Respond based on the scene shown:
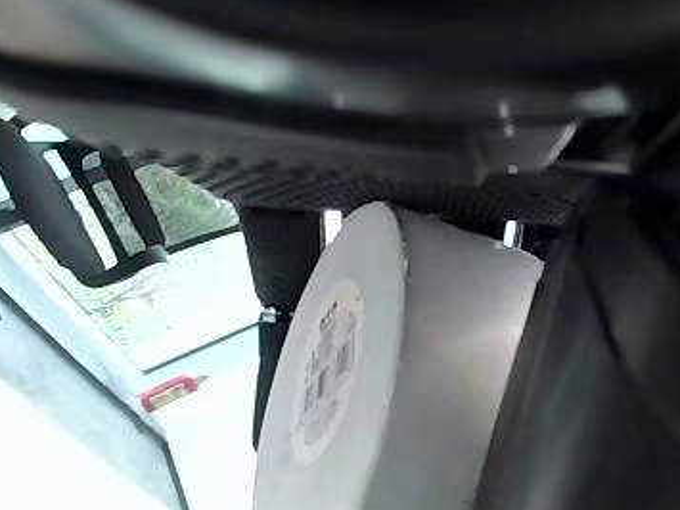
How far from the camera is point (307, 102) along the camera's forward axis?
0.05 metres

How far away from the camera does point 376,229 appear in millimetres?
99

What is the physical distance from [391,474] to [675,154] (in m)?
0.05

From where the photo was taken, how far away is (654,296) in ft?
0.15

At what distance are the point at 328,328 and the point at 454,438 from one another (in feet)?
0.11

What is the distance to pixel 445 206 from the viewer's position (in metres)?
0.10

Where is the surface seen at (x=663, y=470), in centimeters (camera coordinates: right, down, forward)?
(2.8, 1.9, 4.5)

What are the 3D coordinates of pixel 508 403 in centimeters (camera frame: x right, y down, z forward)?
(1.9, 1.7, 6.5)

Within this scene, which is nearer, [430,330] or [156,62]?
[156,62]

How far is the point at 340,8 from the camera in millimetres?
50

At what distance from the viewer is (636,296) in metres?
0.05

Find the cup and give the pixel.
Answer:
(378, 430)

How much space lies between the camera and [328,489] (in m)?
0.09

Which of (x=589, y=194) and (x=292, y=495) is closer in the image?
(x=589, y=194)

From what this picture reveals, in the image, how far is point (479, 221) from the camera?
11.2 centimetres

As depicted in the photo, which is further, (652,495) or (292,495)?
(292,495)
